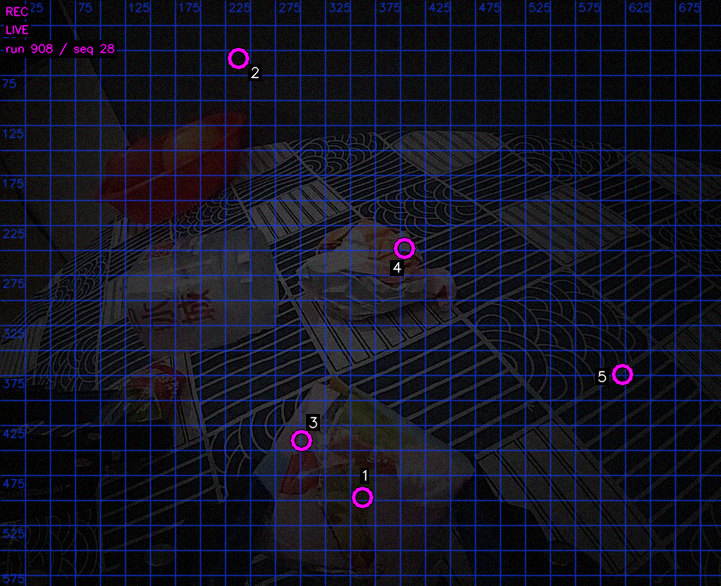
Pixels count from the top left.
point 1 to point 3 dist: 0.021 m
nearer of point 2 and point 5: Point 5
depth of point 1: 0.100 m
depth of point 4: 0.240 m
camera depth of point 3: 0.106 m
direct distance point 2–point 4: 0.396 m
